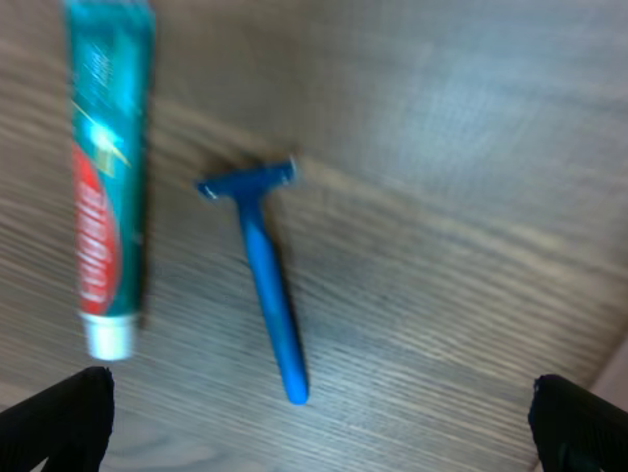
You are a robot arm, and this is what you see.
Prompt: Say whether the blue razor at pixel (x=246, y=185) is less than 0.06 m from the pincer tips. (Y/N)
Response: N

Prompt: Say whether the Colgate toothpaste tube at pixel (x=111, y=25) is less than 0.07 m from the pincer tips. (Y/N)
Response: N

